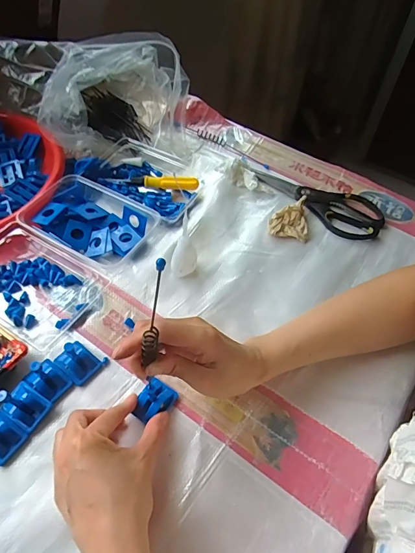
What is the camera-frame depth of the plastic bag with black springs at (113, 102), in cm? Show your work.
Edge pixels: (42, 95), (187, 95)
True span across the line of sight ≈ 23.3 cm
Span in pixels = 187 - 42 = 145 px
Focal length ≈ 390 px
Distance from the camera = focal length × true span / span in pixels = 390 × 23.3 / 145 = 62.7 cm
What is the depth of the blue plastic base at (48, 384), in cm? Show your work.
Edge pixels: (30, 365), (64, 394)
True span across the line of sight ≈ 4.5 cm
Span in pixels = √((64 - 30)² + (394 - 365)²) = 45 px
Distance from the camera = focal length × true span / span in pixels = 390 × 4.5 / 45 = 39.0 cm
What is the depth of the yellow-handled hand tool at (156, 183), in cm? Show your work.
Edge pixels: (100, 179), (199, 184)
True span across the line of sight ≈ 14.8 cm
Span in pixels = √((199 - 100)² + (184 - 179)²) = 99 px
Distance from the camera = focal length × true span / span in pixels = 390 × 14.8 / 99 = 58.3 cm
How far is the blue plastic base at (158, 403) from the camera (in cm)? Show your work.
Edge pixels: (166, 384), (141, 422)
True span across the line of sight ≈ 4.6 cm
Span in pixels = √((166 - 141)² + (422 - 384)²) = 45 px
Distance from the camera = focal length × true span / span in pixels = 390 × 4.6 / 45 = 39.9 cm
